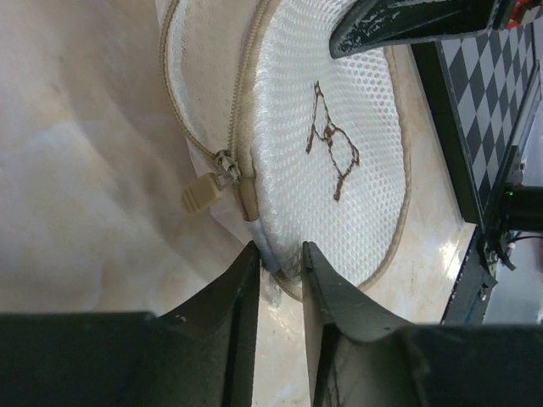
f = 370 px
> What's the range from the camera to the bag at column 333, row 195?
The bag at column 333, row 195 sits about 17.9 centimetres away.
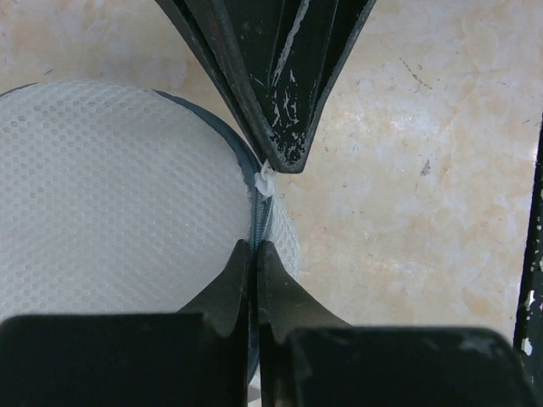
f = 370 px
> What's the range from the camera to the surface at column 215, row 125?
The surface at column 215, row 125 sits about 15.2 centimetres away.
